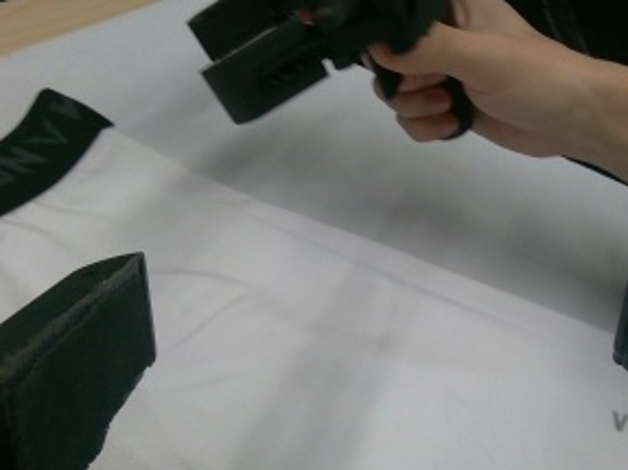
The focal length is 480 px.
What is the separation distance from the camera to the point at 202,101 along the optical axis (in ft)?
1.082

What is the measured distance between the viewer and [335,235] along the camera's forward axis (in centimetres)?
26.8

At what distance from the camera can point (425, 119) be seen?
0.769 feet

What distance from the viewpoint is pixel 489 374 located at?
8.83 inches

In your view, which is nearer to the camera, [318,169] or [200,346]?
[200,346]

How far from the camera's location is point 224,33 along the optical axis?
0.254 metres

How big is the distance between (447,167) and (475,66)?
147 millimetres

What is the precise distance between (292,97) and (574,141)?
0.141 m

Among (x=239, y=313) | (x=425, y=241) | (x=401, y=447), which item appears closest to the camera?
(x=401, y=447)

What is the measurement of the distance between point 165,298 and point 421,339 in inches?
4.81

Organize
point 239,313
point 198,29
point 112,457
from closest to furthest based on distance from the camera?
point 112,457
point 239,313
point 198,29

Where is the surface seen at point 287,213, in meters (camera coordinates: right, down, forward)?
(-0.014, -0.012, 0.272)

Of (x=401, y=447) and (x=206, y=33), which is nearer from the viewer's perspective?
(x=401, y=447)

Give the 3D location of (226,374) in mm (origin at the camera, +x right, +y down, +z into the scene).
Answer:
(-36, 58, 198)

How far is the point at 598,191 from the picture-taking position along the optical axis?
36.4cm

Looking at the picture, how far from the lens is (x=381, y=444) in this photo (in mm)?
191

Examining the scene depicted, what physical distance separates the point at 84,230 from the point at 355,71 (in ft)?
0.882

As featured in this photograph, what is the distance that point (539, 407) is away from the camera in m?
0.218

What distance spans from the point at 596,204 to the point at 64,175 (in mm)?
354

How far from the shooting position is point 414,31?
0.520ft

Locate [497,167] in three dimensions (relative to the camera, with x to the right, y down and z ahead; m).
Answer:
(0.140, -0.052, 0.355)

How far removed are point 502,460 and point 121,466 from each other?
15.1cm

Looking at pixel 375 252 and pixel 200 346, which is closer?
pixel 200 346
